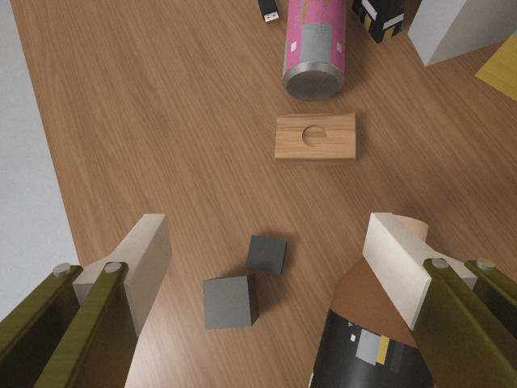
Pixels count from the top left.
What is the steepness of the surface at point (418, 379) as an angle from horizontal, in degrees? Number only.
27
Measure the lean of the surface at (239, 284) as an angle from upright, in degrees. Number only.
90
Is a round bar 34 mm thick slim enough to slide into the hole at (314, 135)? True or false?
false
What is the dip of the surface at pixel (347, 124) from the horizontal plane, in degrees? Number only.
0
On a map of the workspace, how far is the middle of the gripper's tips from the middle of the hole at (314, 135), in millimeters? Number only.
97
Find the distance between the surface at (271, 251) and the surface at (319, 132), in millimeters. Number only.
112
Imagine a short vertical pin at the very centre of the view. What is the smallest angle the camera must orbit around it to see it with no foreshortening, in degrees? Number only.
73
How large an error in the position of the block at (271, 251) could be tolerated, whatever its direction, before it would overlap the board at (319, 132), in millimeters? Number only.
69
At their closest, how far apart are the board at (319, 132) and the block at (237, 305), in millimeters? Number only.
101
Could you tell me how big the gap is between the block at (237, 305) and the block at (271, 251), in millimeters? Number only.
5
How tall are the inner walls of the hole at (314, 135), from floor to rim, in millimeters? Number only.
4
